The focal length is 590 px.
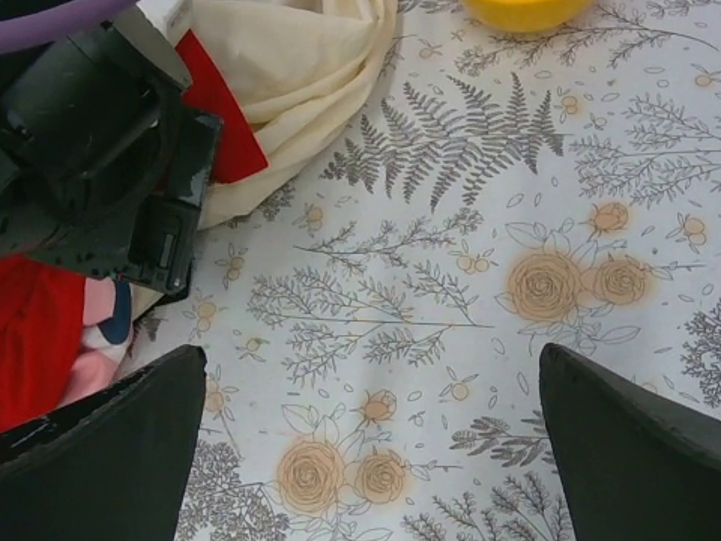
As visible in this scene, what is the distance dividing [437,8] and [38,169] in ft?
1.047

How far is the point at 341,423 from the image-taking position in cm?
33.7

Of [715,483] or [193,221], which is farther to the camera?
[193,221]

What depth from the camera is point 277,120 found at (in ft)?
1.131

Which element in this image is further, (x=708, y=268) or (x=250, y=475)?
(x=250, y=475)

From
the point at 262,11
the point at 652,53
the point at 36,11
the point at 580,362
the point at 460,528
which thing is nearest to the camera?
the point at 580,362

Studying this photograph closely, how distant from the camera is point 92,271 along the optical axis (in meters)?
0.311

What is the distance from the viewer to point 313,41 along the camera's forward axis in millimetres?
338

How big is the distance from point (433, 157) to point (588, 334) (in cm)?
14.8

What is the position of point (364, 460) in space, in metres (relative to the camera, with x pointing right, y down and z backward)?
(0.002, 0.106, -0.326)

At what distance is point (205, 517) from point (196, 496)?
13 mm

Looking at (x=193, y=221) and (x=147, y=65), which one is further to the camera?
(x=193, y=221)

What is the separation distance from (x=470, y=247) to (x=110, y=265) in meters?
0.201

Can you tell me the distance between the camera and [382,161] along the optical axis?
39.1 centimetres

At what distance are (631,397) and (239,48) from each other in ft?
0.955

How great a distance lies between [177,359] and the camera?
0.429ft

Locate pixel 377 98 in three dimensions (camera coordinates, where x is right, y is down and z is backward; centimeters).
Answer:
(1.2, -11.9, -41.0)

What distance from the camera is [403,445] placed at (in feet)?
1.061

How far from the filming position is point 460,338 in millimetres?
336

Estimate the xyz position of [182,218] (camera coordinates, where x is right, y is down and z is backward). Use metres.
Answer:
(-0.094, -0.027, -0.314)

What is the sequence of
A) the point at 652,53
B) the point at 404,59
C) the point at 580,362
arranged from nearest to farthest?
the point at 580,362 < the point at 652,53 < the point at 404,59

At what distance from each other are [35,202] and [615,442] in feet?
0.684

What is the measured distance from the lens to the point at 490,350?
1.078 ft
